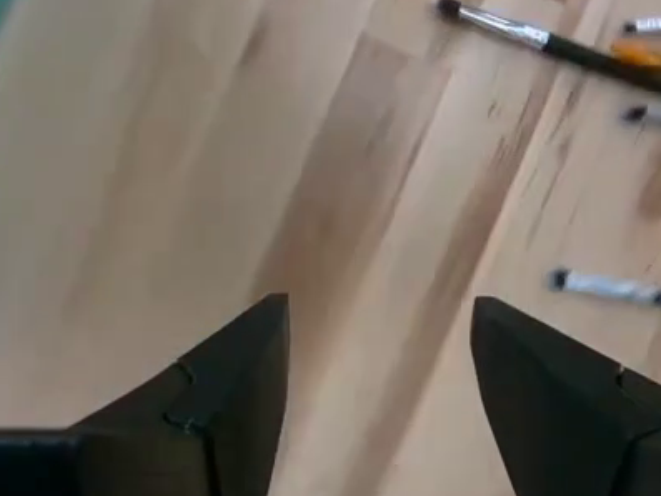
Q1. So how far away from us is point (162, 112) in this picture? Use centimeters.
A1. 23.3 centimetres

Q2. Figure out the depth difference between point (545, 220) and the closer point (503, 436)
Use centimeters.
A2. 15.5 centimetres

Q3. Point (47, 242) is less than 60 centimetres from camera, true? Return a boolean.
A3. True

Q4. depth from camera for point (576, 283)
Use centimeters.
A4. 24.5 centimetres

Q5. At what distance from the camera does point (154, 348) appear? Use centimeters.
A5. 23.4 centimetres

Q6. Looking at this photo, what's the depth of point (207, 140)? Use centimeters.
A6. 23.5 centimetres

